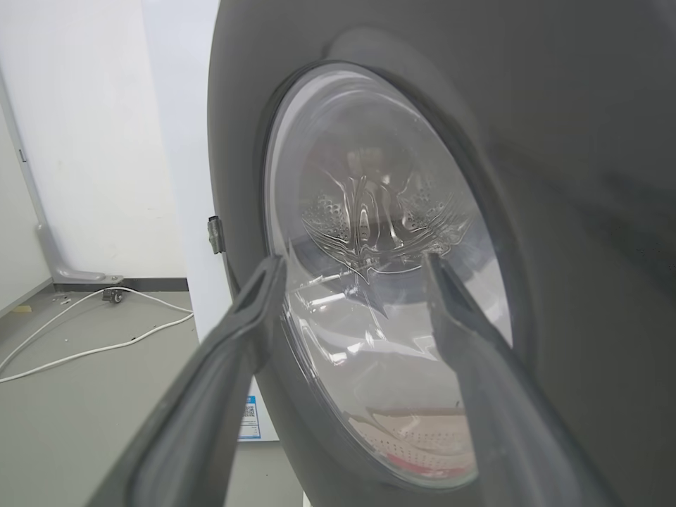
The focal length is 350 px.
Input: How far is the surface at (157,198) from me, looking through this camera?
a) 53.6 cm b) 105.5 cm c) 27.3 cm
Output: b
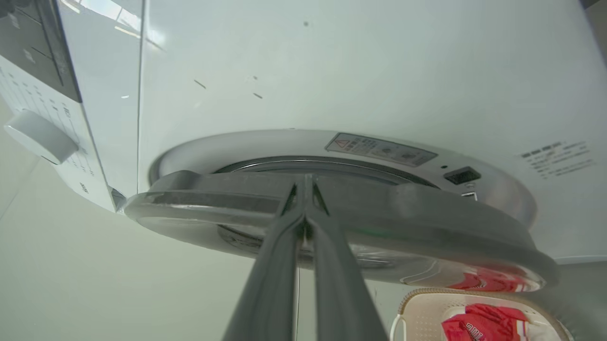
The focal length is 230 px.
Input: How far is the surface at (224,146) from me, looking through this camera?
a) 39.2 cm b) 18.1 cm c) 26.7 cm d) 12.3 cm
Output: b
